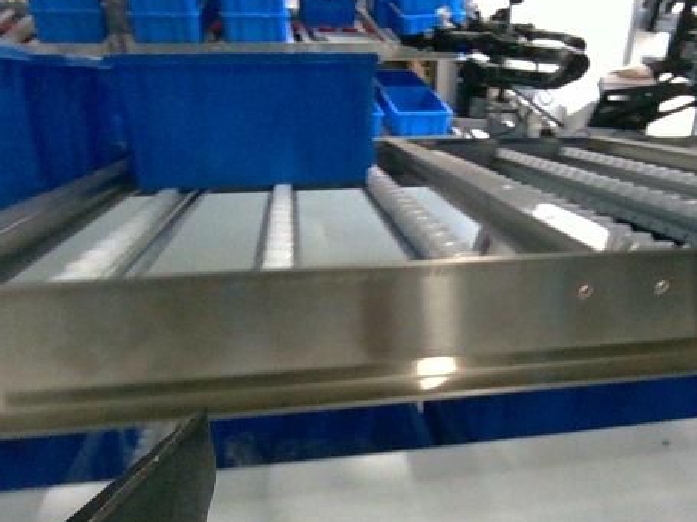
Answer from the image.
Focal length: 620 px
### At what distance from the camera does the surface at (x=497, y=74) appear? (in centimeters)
approx. 147.6 cm

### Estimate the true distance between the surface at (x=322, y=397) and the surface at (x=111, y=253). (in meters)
approx. 0.265 m

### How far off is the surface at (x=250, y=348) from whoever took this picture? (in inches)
approx. 14.8 in

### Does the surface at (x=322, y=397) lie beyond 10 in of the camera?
yes

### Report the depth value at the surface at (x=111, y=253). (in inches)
approx. 21.9 in

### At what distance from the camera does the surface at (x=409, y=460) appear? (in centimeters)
approx. 46.1 cm

